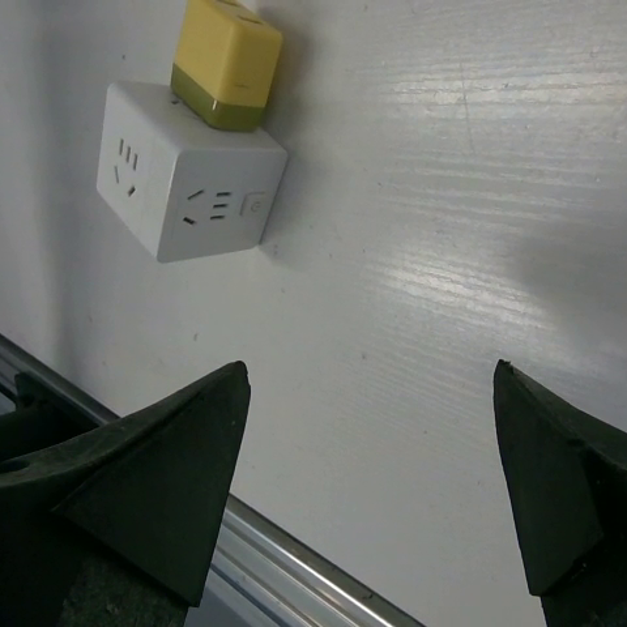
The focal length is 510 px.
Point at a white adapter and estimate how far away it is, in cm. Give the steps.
Location: (191, 188)
Endpoints: (154, 253), (199, 118)
Apparent size = √((199 - 154)² + (253 - 118)²) = 142 px
Actual size ≈ 6.3 cm
Depth = focal length × actual size / apparent size = 510 × 6.3 / 142 = 22.6 cm
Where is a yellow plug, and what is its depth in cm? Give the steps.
Location: (229, 48)
Endpoints: (177, 52), (272, 75)
Apparent size = √((272 - 177)² + (75 - 52)²) = 98 px
Actual size ≈ 4.3 cm
Depth = focal length × actual size / apparent size = 510 × 4.3 / 98 = 22.4 cm
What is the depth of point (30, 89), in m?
0.412
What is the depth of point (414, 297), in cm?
21.8
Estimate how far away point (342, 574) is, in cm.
29.9
